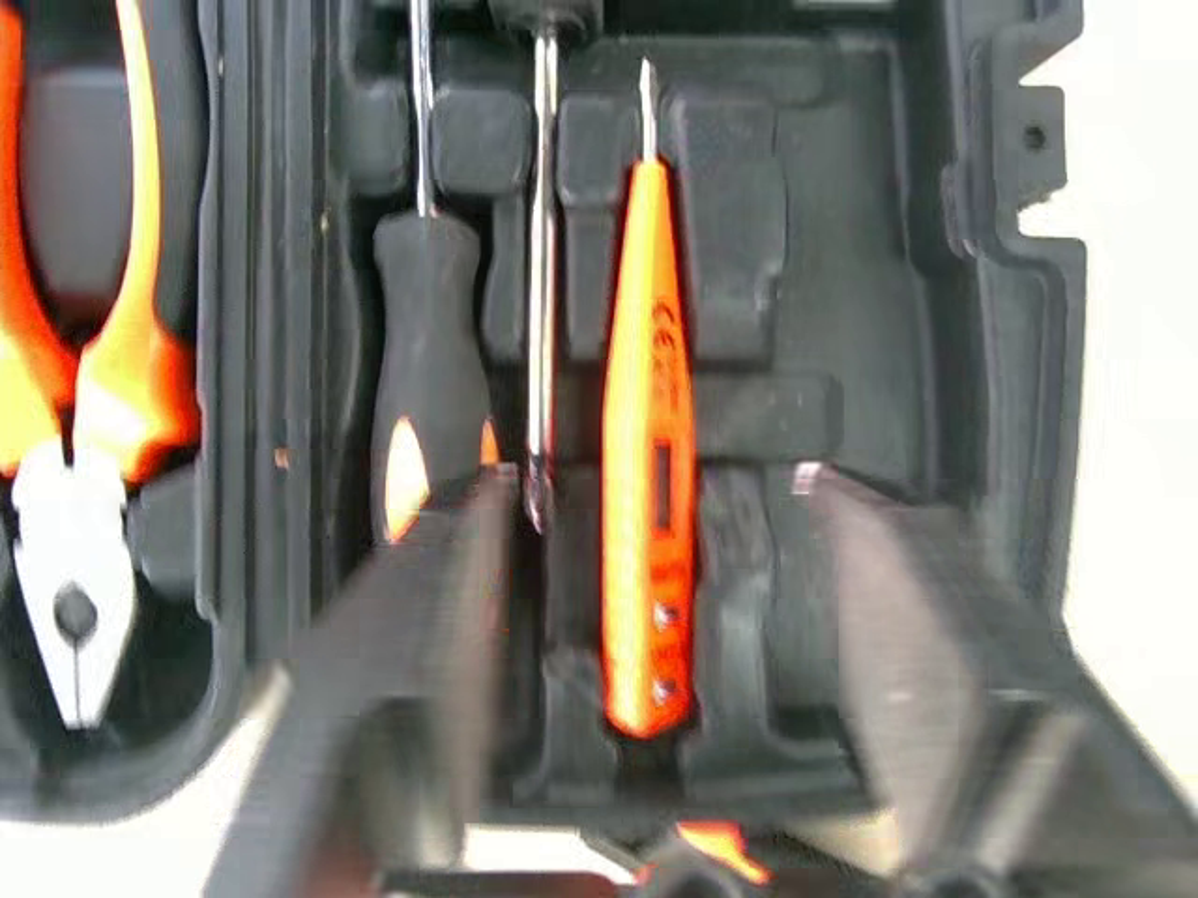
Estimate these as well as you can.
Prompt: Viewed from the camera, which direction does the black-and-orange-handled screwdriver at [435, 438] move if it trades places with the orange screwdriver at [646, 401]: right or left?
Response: Right.

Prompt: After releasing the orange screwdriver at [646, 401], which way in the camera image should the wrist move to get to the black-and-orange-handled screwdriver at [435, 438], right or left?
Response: Left.

